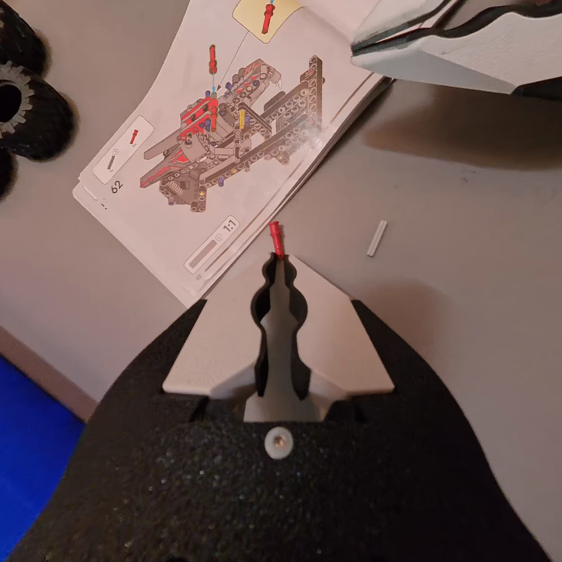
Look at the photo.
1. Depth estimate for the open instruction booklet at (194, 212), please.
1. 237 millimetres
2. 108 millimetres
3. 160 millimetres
3
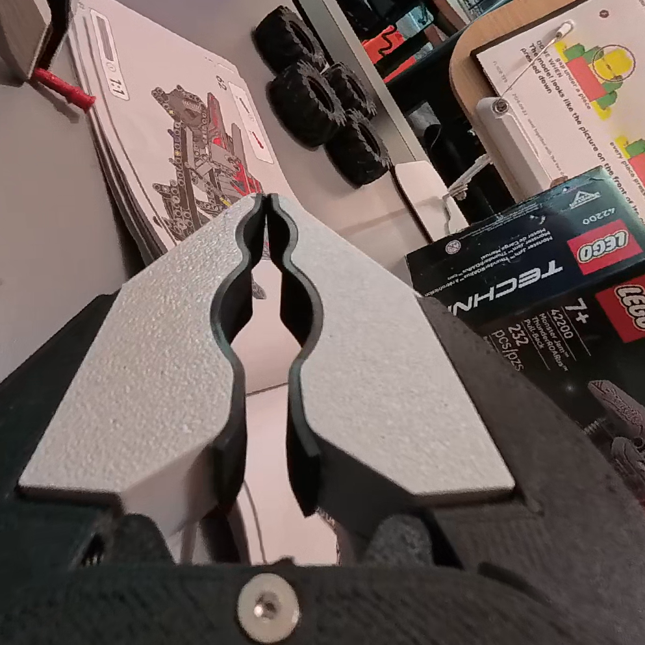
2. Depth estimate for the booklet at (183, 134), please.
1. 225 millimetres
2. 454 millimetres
1
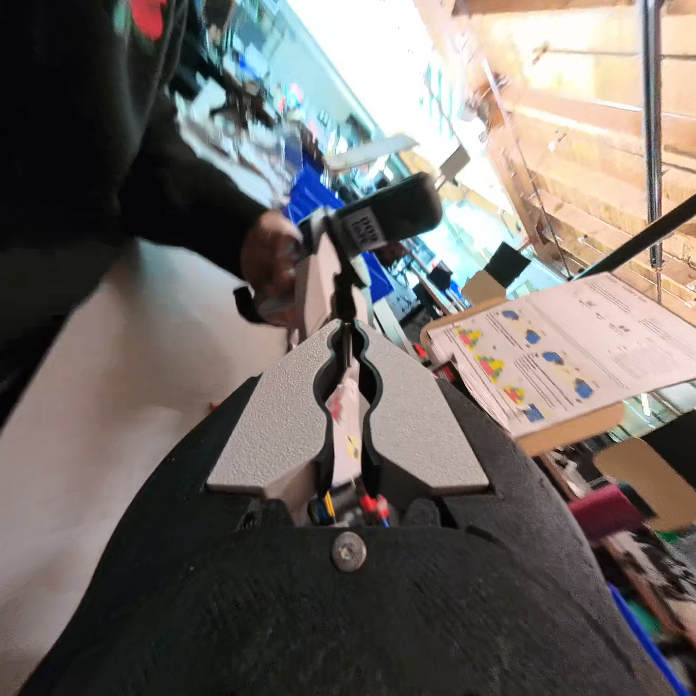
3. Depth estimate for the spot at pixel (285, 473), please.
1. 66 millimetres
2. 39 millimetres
1
